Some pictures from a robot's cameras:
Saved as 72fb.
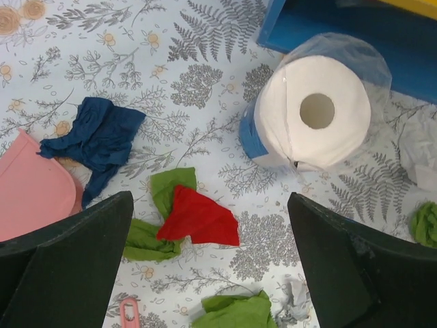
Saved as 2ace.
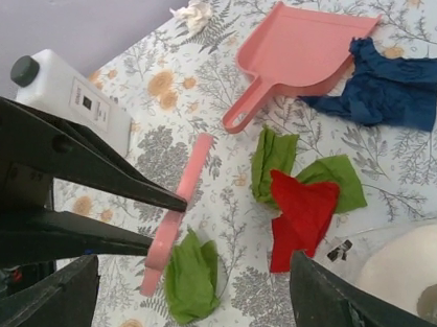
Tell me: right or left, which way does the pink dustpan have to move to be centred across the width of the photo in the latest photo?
Left
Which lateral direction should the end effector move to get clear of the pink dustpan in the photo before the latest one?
Right
